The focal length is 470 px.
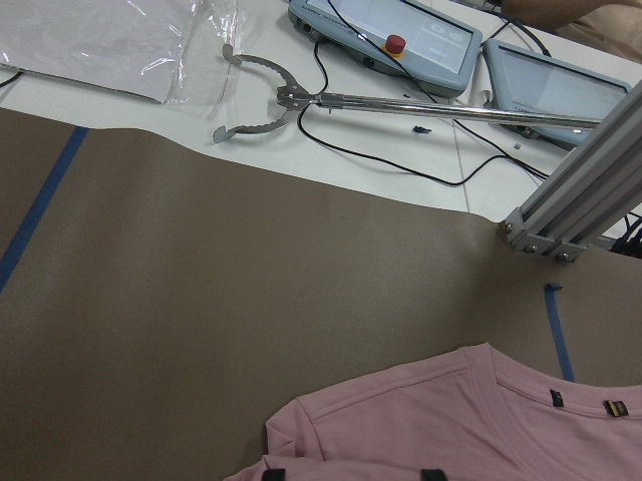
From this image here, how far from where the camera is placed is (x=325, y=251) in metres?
0.360

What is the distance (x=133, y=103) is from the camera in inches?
21.44

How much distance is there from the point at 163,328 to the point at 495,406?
0.228 metres

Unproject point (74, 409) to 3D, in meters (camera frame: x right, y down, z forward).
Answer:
(-0.134, 0.090, 0.252)

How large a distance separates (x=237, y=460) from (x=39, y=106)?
44.9 centimetres

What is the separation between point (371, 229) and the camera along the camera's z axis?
38.4 cm

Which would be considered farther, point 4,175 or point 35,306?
point 4,175

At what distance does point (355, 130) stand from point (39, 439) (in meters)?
0.498

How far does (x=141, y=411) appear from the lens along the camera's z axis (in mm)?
260

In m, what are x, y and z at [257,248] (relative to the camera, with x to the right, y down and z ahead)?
(-0.047, 0.003, 0.344)

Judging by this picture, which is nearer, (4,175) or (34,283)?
(34,283)

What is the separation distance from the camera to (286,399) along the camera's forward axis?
0.940 ft

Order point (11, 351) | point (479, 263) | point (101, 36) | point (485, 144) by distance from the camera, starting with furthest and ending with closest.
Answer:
point (485, 144) > point (101, 36) > point (479, 263) > point (11, 351)

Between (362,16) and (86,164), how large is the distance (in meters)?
0.547

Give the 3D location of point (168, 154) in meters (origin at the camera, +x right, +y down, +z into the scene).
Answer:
(-0.122, -0.070, 0.371)

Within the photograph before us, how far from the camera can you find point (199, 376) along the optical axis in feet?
0.919

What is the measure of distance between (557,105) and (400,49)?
273 millimetres

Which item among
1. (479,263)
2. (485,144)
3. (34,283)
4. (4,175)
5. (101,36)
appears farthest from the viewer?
(485,144)

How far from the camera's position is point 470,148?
0.671 meters

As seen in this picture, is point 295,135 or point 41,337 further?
point 295,135

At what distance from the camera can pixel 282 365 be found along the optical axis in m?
0.298

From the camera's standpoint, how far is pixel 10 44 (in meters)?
0.541

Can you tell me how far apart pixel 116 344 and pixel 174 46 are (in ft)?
1.541
